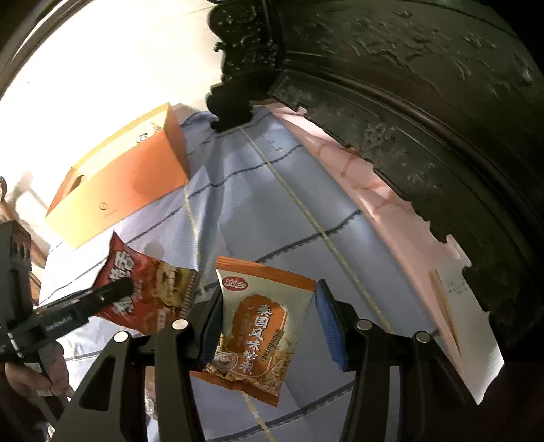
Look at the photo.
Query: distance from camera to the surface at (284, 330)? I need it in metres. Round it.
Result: 0.10 metres.
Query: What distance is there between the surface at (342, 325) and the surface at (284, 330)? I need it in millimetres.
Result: 33 millimetres.
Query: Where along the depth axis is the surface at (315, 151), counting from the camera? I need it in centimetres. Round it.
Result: 35 centimetres.
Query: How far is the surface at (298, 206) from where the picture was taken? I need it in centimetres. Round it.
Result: 28 centimetres.
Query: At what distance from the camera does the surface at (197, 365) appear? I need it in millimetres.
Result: 60 millimetres.
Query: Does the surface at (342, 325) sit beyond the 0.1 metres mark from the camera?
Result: No.
